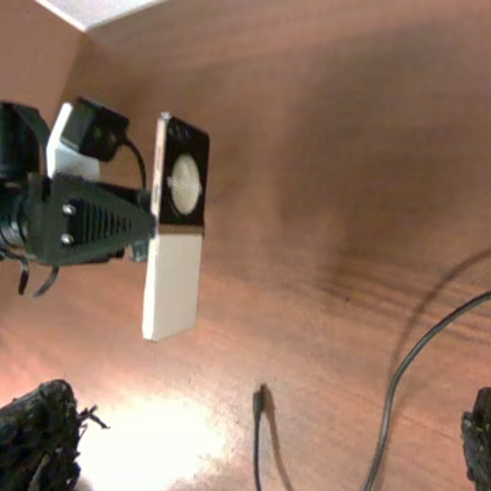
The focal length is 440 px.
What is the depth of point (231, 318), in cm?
45.5
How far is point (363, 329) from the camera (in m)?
0.362
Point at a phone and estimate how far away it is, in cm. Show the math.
Position in the image: (179, 186)
Opposite edges: (169, 336), (184, 122)
Size in pixels = √((184 - 169)² + (336 - 122)²) = 215 px
Actual size ≈ 16.0 cm
Distance from the camera = focal length × actual size / size in pixels = 440 × 16.0 / 215 = 32.7 cm
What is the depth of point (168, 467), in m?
0.452
